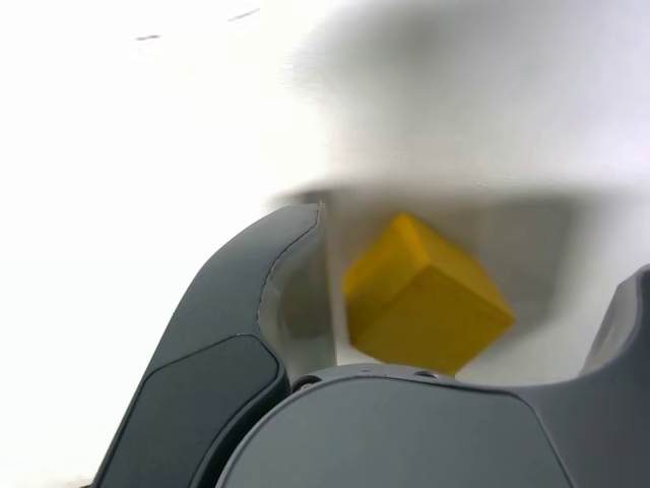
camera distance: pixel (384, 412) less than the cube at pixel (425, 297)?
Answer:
Yes
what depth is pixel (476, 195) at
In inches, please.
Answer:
About 5.8 inches from the camera.
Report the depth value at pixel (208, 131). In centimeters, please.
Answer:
Its depth is about 13.4 centimeters.
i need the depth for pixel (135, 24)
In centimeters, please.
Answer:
Around 11.7 centimeters.
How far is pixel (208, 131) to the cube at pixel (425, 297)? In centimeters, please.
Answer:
About 8.9 centimeters apart.
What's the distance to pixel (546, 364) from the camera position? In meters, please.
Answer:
I'd estimate 0.193 meters.
